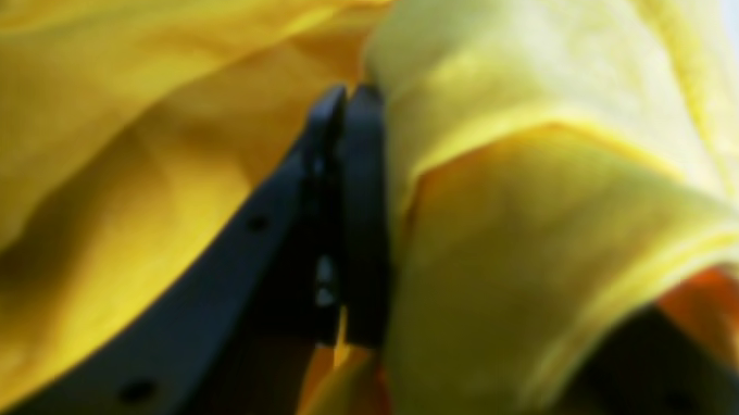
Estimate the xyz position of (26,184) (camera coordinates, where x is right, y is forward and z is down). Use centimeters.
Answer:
(-8.8, 15.7, -0.6)

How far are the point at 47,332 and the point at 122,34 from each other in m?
0.080

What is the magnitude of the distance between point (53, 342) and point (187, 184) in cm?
5.2

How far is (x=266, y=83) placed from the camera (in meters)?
0.181

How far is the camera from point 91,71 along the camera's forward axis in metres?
0.159

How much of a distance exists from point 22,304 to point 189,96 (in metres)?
0.069

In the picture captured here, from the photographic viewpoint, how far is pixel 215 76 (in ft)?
0.574

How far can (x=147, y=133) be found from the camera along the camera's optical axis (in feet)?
0.547

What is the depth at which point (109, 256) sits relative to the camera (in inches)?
6.42

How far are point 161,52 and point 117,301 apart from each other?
69 mm

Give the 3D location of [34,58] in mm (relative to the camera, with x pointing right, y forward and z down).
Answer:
(-85, 154, -38)

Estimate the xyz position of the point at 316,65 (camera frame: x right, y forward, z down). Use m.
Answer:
(-0.016, 0.188, -0.045)

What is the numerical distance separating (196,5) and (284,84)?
0.033 meters

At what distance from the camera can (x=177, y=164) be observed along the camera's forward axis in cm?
17.0

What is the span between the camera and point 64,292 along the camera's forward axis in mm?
160

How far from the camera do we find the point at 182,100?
17.0 centimetres

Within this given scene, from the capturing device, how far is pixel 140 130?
0.166 m
